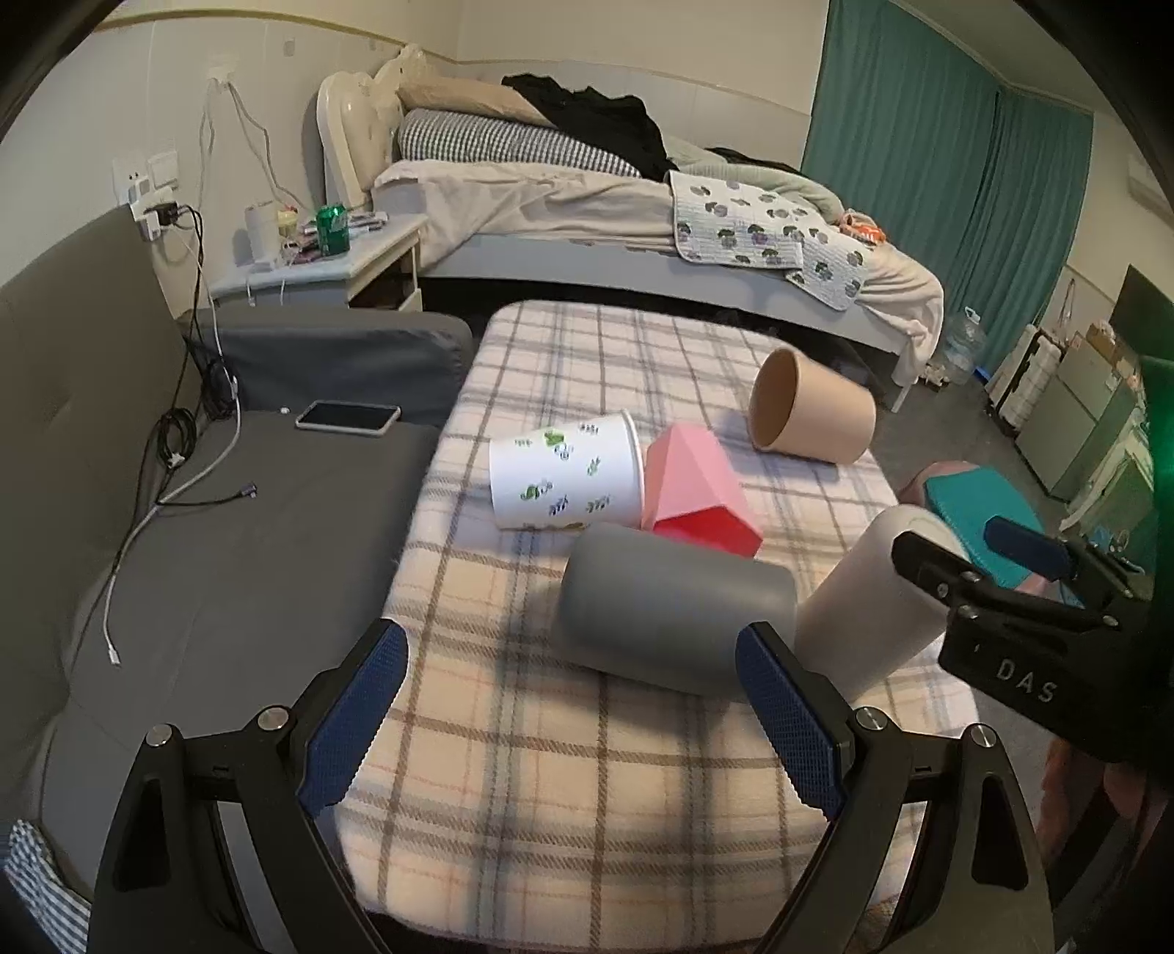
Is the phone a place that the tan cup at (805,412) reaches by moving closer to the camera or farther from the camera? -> farther
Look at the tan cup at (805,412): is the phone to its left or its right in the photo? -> left
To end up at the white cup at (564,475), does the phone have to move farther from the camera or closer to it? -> closer
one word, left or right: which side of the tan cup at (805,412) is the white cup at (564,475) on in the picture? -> left
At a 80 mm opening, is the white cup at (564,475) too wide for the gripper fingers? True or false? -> false
